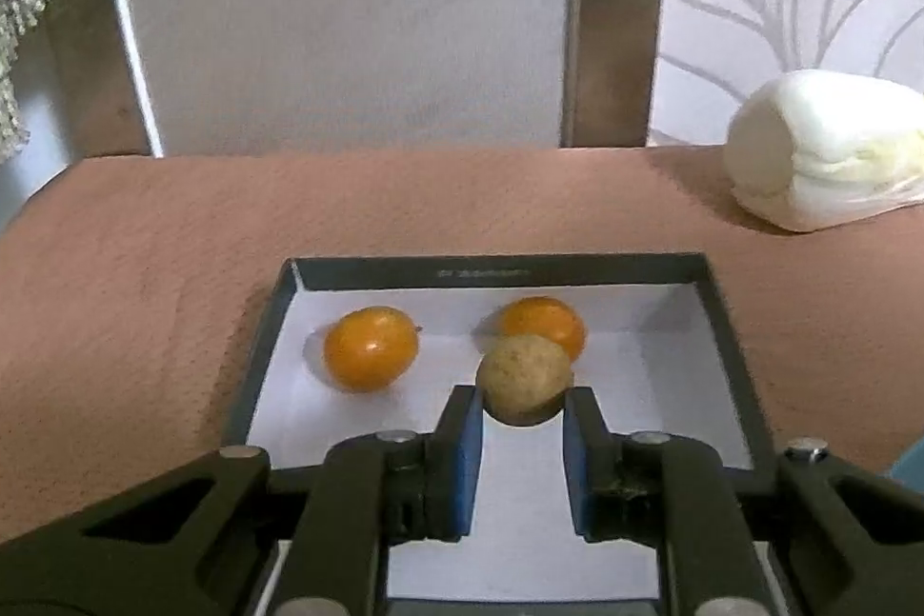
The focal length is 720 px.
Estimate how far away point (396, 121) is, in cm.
45.1
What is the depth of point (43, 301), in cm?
30.8
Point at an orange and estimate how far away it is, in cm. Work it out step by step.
Location: (373, 344)
Edges: (336, 381), (404, 314)
Apparent size = sqrt((404 - 336)^2 + (381 - 314)^2) = 95 px
Actual size: about 3.7 cm
Distance = focal length * actual size / apparent size = 720 * 3.7 / 95 = 28.0 cm
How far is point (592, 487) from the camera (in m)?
0.098
